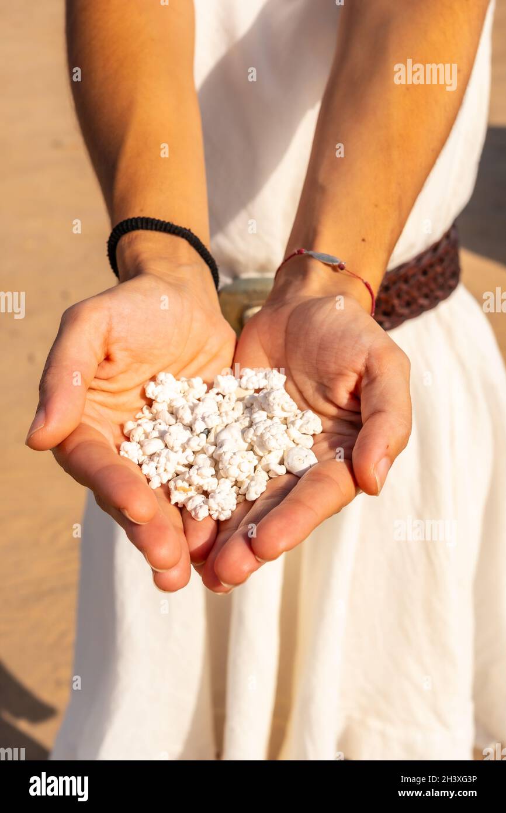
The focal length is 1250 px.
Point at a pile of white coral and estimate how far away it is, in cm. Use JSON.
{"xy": [220, 439], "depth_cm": 67.8}
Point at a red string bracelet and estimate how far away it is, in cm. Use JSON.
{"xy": [336, 266], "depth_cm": 69.1}
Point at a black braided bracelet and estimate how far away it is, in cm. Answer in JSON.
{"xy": [158, 227], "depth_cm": 70.3}
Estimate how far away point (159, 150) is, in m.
0.701
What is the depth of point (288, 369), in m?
0.695
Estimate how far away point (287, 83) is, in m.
0.725
